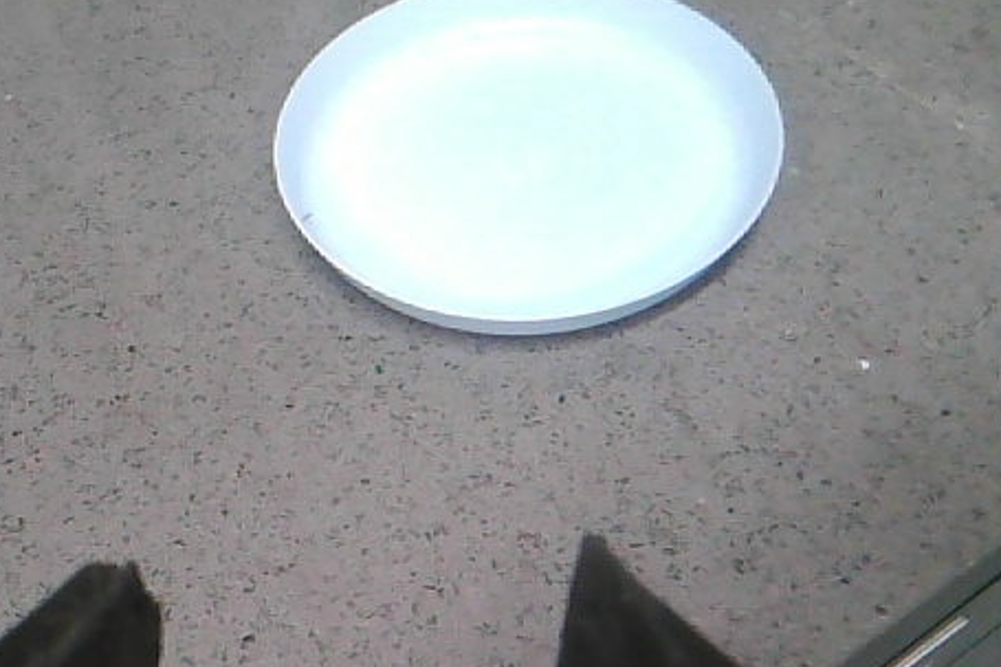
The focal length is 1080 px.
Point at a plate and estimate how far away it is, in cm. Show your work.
Position in the image: (520, 152)
Opposite edges: (276, 154), (782, 154)
Size in the image = 782 - 276 = 506 px
Real size ~ 18.1 cm
Distance from the camera = focal length * real size / size in the image = 1080 * 18.1 / 506 = 38.6 cm
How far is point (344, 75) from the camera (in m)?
0.433
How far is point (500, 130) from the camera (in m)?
0.418
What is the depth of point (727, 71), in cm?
41.0
